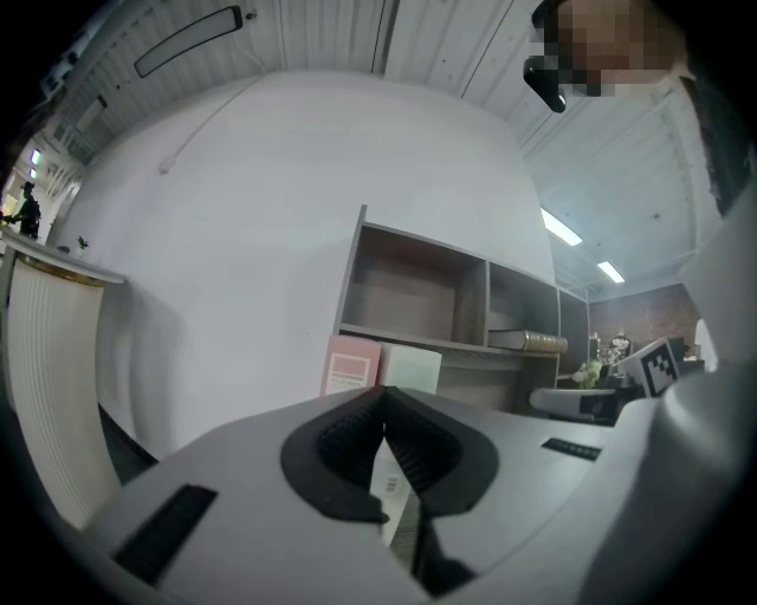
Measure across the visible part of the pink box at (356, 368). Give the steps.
Actual size ≈ 5.4 cm
Edge pixels: (326, 364), (376, 372)
Size in the image = √((376 - 326)² + (372 - 364)²) = 51 px
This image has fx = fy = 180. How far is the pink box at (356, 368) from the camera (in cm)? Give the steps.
Distance = focal length · actual size / size in the image = 180 · 5.4 / 51 = 19.1 cm
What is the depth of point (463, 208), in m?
0.580
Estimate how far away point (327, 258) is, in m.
0.467
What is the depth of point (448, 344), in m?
0.335
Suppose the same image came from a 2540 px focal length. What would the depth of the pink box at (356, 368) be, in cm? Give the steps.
Distance = focal length · actual size / size in the image = 2540 · 5.4 / 51 = 268.9 cm
